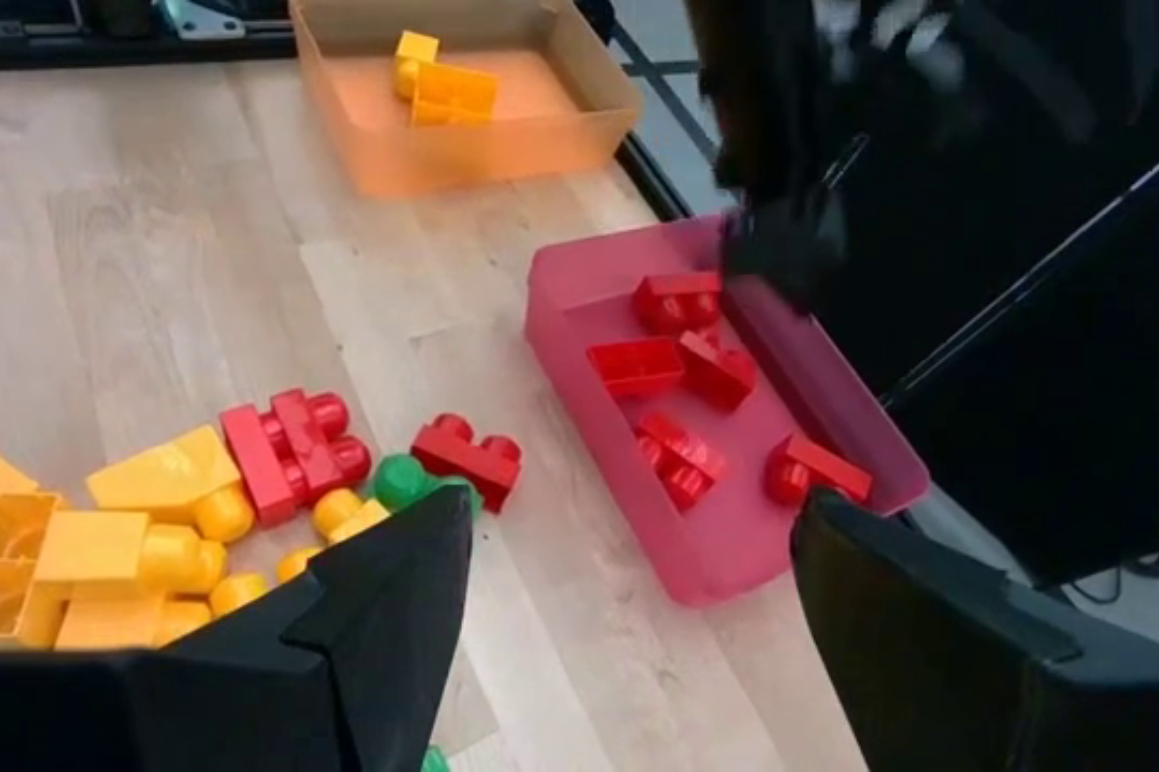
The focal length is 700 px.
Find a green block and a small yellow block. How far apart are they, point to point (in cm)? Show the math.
Green block: at (400, 479), depth ≈ 38.3 cm
Small yellow block: at (419, 46), depth ≈ 59.4 cm
Offset in the image plane ≈ 34.8 cm
Depth offset = 59.4 - 38.3 = 21.1 cm
Total distance = √(offset in the image plane² + depth offset²) = √(34.8² + 21.1²) = 40.7 cm
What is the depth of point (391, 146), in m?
0.499
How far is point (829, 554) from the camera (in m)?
0.092
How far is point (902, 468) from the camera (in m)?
0.453
